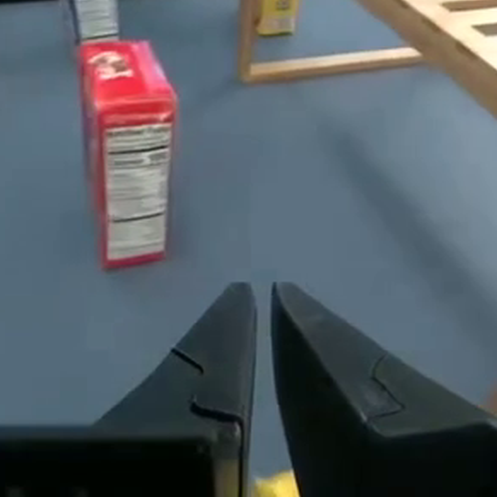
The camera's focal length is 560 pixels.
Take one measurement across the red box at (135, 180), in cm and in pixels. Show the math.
Physical size ~ 13.4 cm
Edges: (125, 42), (141, 261)
Apparent size = sqrt((141 - 125)**2 + (261 - 42)**2) = 220 px
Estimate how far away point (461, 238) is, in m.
0.398
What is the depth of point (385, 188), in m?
0.433
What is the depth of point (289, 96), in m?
0.519
